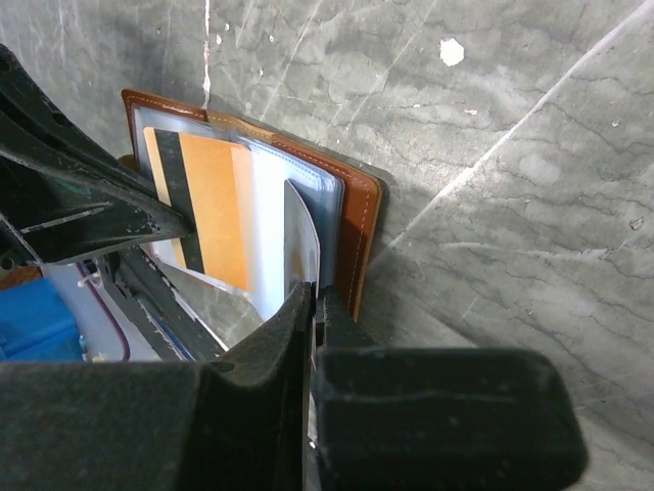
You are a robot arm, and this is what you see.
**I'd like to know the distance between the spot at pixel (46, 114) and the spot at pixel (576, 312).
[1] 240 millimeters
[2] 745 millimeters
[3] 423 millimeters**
[1] 240 millimeters

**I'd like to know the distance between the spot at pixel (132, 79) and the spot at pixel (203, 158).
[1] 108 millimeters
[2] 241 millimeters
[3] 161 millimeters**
[1] 108 millimeters

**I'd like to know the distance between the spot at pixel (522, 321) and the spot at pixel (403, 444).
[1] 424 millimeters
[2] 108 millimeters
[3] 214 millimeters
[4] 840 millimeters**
[2] 108 millimeters

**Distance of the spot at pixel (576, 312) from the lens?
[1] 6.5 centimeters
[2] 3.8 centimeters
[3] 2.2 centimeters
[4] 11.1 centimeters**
[4] 11.1 centimeters

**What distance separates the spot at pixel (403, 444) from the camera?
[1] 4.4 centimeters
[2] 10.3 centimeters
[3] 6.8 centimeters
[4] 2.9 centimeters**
[4] 2.9 centimeters

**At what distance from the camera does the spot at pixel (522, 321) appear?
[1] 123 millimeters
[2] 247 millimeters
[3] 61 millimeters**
[1] 123 millimeters

